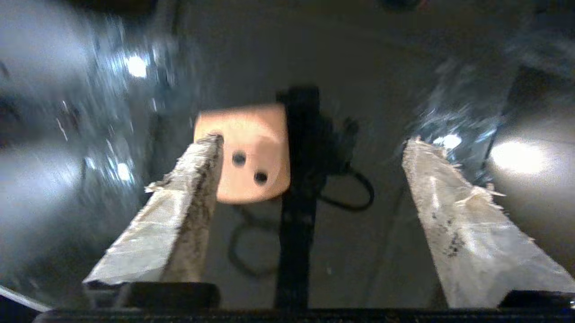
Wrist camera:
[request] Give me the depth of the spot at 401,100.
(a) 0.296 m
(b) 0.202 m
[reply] b
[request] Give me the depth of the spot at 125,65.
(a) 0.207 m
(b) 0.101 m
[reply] a
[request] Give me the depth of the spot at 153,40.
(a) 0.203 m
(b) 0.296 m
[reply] a
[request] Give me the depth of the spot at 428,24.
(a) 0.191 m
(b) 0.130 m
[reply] a
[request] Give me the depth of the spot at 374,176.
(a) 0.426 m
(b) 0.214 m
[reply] b
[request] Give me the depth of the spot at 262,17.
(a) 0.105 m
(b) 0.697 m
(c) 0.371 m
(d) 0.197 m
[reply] d
